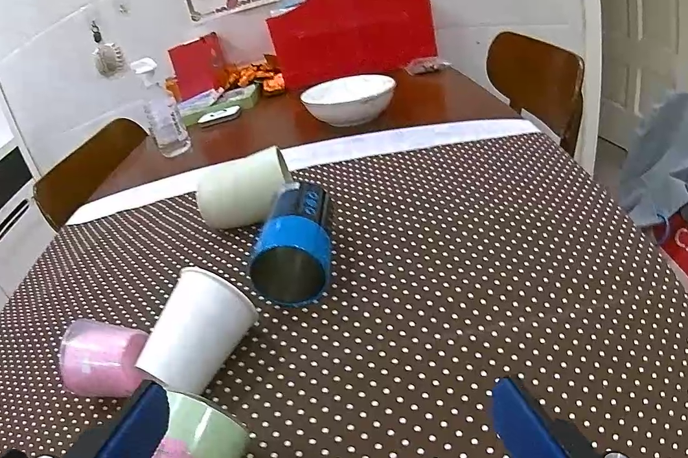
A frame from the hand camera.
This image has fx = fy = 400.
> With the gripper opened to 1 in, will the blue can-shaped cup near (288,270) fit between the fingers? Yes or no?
no
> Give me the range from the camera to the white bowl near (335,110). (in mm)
623 mm
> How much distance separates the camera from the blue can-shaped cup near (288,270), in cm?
32.6 cm
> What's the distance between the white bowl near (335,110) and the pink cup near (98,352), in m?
0.517 m
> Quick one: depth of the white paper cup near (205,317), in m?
0.282 m
